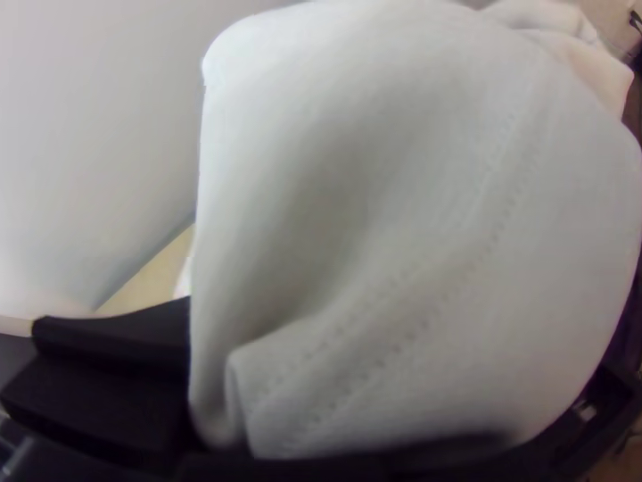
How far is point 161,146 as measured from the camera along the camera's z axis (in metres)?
0.380

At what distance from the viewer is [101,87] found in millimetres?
256

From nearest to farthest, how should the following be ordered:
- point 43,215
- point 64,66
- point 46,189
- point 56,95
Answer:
1. point 64,66
2. point 56,95
3. point 46,189
4. point 43,215

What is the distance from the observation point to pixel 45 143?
0.914 ft

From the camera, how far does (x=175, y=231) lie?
59.1 cm

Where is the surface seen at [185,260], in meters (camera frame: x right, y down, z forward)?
(-0.228, 0.037, 0.482)

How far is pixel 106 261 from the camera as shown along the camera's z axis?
62.2 cm

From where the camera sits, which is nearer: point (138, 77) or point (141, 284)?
point (138, 77)

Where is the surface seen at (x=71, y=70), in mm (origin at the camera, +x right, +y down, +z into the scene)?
(-276, -184, 217)

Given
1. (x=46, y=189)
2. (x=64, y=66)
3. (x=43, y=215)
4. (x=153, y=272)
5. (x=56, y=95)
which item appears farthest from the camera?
(x=153, y=272)

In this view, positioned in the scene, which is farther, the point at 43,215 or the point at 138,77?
the point at 43,215

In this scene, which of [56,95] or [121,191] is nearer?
[56,95]

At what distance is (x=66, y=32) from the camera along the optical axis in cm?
17.4

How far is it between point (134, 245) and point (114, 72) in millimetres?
440

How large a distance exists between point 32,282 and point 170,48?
2.796 ft

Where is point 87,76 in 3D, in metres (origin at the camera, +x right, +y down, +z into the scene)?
(-0.262, -0.182, 0.234)

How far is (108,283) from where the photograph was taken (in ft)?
2.418

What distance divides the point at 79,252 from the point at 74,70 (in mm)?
485

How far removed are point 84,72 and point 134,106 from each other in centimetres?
8.4

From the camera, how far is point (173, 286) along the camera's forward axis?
49.9cm

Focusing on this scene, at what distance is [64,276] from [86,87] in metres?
0.645

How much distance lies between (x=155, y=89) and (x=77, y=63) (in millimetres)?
108

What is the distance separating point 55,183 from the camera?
35.0 centimetres
